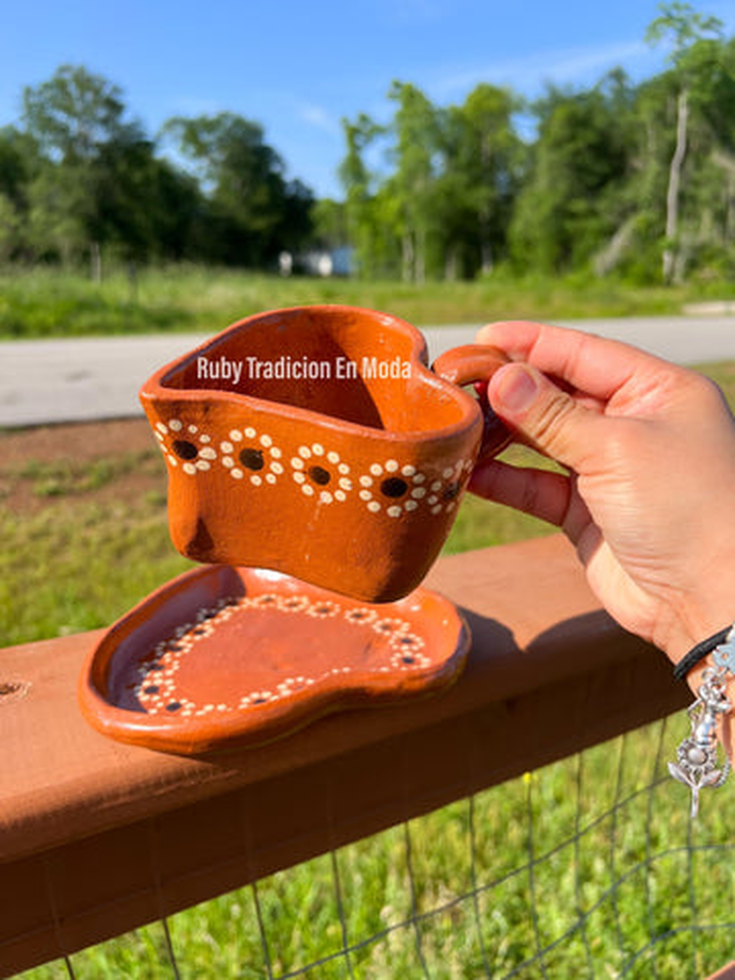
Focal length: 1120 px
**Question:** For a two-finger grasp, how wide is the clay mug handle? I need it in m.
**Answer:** 0.022 metres

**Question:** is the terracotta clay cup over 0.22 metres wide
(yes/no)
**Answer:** No

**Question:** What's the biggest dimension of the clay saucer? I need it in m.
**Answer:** 0.139 metres

